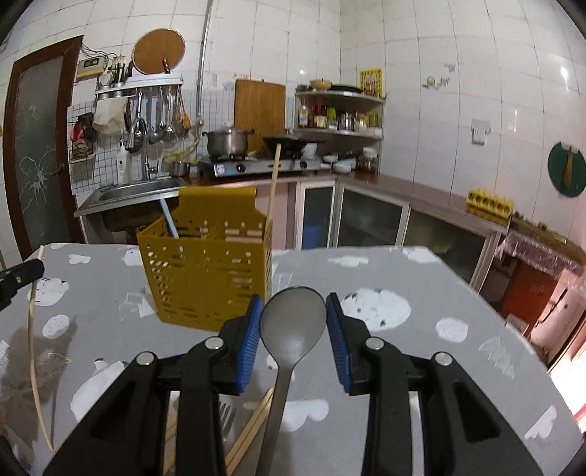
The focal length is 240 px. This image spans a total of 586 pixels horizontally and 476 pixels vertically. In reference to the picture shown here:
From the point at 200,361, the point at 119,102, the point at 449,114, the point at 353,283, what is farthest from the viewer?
the point at 449,114

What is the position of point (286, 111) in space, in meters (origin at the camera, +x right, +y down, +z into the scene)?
(-0.055, -1.032, 1.732)

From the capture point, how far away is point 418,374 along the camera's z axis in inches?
2.52

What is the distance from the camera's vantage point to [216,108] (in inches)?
55.23

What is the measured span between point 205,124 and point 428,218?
151.3 cm

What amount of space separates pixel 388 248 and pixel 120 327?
1.748 feet

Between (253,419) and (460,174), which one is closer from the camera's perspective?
(253,419)

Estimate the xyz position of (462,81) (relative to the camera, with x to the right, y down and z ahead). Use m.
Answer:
(1.175, -1.088, 1.025)

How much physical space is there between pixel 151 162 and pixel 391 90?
6.151ft

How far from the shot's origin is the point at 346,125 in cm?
167.5

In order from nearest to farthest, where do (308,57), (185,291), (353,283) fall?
(185,291), (353,283), (308,57)

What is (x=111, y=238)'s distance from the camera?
3.426 feet

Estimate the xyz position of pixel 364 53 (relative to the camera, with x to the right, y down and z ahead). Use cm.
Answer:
(65.1, -168.0, 157.9)

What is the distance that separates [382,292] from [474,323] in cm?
17.2

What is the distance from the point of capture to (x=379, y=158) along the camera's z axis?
1813 mm

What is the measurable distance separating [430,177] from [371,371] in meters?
1.804

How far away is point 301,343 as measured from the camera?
10.6 cm

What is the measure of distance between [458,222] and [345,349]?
113.2 cm

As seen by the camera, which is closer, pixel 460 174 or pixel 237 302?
pixel 237 302

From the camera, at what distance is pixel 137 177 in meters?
1.251

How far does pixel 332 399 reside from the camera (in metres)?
0.192

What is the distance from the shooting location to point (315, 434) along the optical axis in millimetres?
155

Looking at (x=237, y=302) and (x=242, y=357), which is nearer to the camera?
(x=242, y=357)
